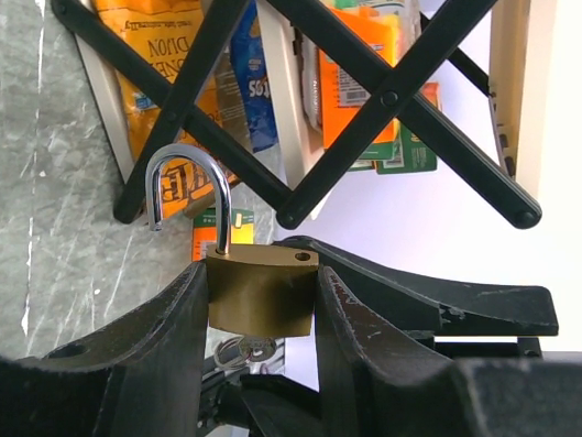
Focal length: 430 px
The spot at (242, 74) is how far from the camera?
About 27.0 inches from the camera.
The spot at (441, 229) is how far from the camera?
About 34.1 inches from the camera.
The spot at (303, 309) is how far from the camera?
About 5.8 inches from the camera.
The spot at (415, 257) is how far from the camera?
About 34.8 inches from the camera.
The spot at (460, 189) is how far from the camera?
About 33.7 inches from the camera.
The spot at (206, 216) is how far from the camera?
About 25.0 inches from the camera.
